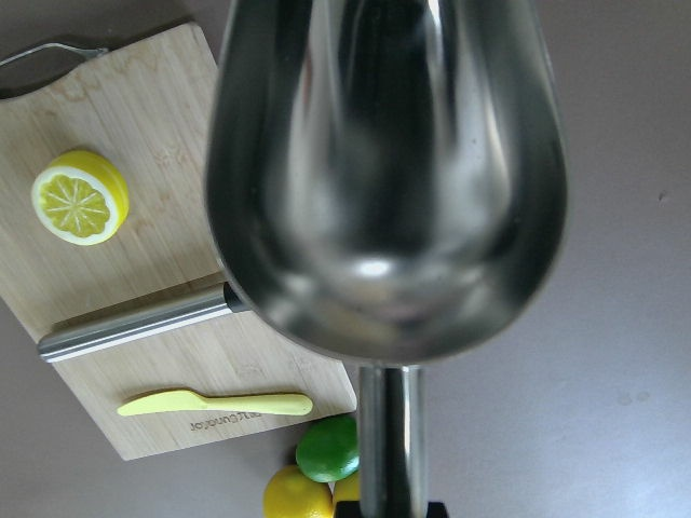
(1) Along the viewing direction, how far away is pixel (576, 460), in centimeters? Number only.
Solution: 48.2
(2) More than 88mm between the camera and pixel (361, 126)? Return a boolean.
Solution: true
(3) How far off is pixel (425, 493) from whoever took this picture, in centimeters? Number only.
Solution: 10.6
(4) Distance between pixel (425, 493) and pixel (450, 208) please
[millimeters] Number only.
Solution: 67
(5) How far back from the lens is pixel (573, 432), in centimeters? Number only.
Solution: 46.6
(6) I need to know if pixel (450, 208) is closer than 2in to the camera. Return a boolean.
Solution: false
